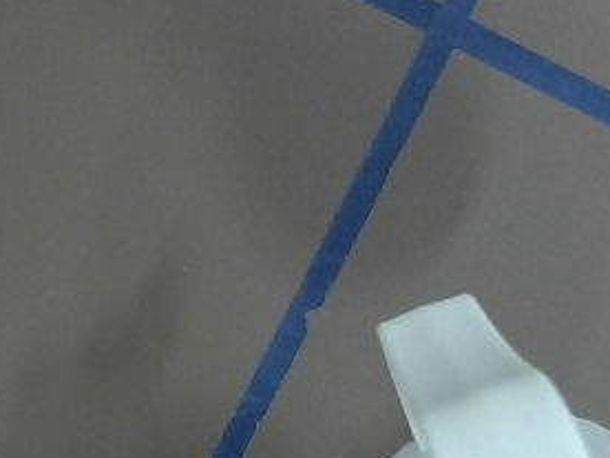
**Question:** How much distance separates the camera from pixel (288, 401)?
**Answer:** 34.1 cm from the camera.

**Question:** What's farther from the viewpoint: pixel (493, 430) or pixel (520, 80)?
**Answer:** Pixel (520, 80) is further away.

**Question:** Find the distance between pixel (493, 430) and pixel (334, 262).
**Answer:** I get 18.8 cm.

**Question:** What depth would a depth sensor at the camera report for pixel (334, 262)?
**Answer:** It's 33.5 cm away.

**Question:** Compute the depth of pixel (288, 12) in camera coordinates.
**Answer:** Its depth is about 32.4 cm.

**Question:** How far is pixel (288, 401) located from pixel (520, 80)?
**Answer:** 12.9 cm or so.

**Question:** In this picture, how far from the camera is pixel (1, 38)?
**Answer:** Depth: 32.2 cm.

